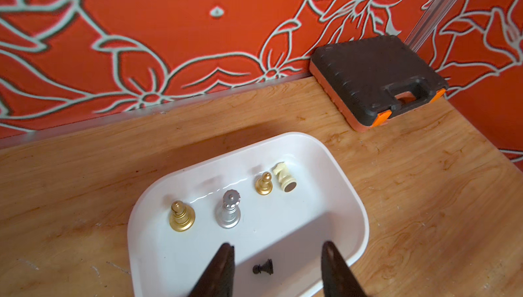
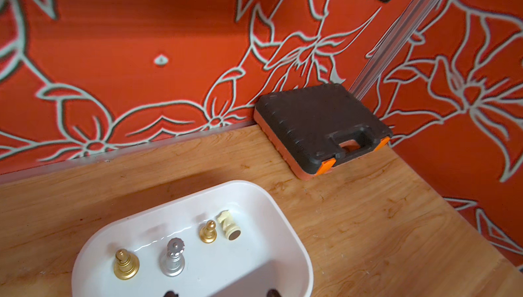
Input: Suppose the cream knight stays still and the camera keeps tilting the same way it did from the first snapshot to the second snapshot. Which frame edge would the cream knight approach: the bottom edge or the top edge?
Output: The bottom edge.
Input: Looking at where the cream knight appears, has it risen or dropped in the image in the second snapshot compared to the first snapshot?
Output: Dropped.
